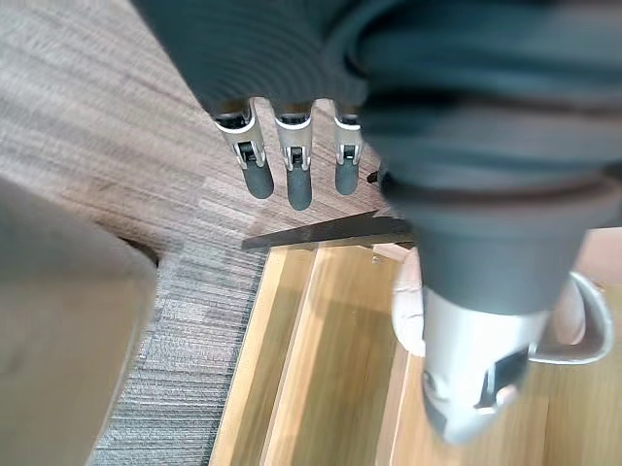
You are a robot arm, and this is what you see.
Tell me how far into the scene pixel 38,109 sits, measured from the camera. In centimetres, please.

About 43.8 centimeters

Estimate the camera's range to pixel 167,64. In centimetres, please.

About 52.6 centimeters

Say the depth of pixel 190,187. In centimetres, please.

About 54.1 centimeters

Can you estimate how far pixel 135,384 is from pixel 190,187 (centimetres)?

About 35.2 centimeters

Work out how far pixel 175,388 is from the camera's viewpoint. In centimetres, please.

About 52.1 centimeters

